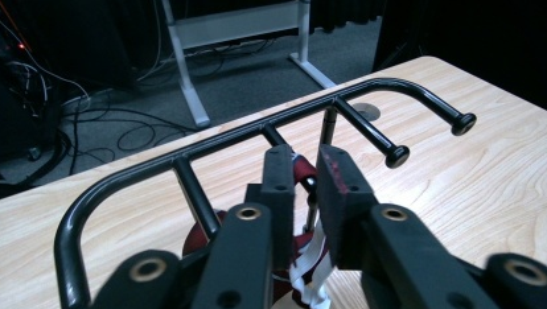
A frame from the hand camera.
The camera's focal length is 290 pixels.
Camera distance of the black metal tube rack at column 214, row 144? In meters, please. In this image, the depth of the black metal tube rack at column 214, row 144 is roughly 0.13 m.
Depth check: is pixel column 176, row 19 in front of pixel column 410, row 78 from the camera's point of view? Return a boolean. false
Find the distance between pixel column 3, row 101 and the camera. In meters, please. The estimated depth of pixel column 3, row 101 from the camera is 1.08 m.
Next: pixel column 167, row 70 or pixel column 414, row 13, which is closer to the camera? Of pixel column 167, row 70 and pixel column 414, row 13, nearest the camera position is pixel column 414, row 13.
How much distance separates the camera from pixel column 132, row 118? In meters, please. In camera coordinates, pixel column 132, row 118 has a depth of 1.48 m.
